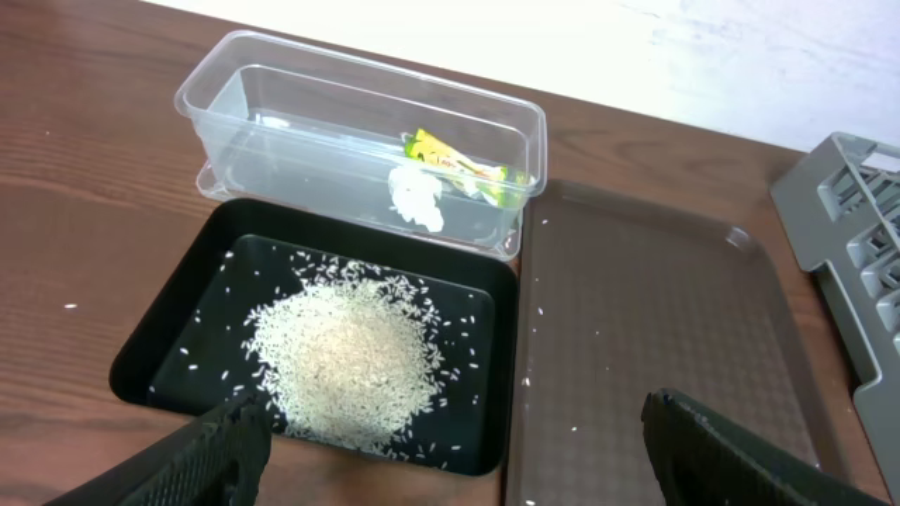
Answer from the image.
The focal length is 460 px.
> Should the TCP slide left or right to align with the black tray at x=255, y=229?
Left
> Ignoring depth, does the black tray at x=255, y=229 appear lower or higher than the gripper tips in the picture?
Higher
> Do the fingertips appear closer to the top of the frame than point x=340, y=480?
Yes
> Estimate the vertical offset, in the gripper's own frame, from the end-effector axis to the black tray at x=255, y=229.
0.092 m down
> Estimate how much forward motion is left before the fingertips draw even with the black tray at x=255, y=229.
About 0.315 m
